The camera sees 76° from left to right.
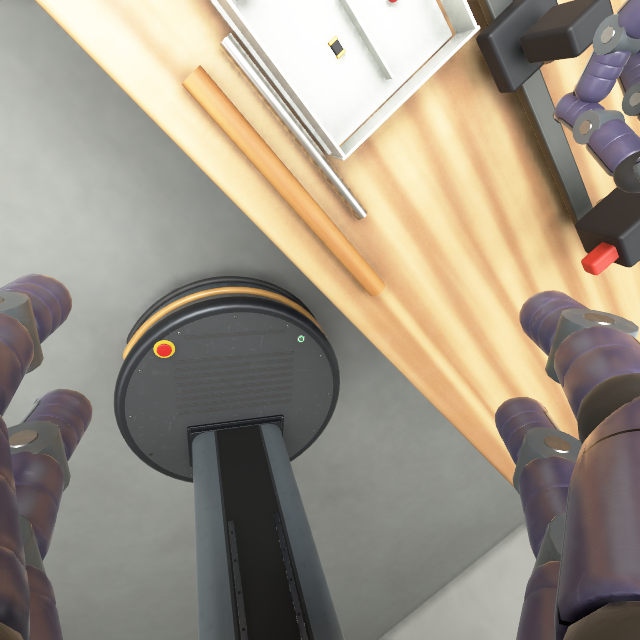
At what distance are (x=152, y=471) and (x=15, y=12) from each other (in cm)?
129.9

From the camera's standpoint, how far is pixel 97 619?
1.682 m

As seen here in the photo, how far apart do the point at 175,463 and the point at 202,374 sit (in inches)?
11.52

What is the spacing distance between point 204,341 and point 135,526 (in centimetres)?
97.9

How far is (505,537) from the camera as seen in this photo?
2356mm

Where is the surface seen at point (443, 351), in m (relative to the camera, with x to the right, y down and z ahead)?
(0.172, 0.044, 0.572)

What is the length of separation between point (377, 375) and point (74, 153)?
1.146 metres

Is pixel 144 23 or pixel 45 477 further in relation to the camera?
pixel 144 23

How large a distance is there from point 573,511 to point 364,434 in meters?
1.659

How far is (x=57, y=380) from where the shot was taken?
119.4 cm

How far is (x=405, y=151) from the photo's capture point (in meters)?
0.431

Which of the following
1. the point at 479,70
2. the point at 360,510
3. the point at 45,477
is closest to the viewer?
the point at 45,477

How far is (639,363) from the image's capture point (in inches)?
3.58

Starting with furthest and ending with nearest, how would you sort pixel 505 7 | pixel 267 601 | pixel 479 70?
1. pixel 267 601
2. pixel 479 70
3. pixel 505 7

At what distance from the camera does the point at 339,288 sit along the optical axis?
48.0 cm

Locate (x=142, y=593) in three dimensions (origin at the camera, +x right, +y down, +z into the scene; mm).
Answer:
(-730, 1125, 1691)

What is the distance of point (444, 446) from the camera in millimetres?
1836

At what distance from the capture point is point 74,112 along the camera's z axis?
0.932 meters

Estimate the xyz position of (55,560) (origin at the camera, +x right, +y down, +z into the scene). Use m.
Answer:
(-0.954, 0.868, 1.484)

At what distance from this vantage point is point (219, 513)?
86.6 cm

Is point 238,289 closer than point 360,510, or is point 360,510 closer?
point 238,289

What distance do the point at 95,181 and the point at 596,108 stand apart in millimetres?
1059

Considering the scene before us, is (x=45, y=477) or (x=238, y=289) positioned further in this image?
(x=238, y=289)
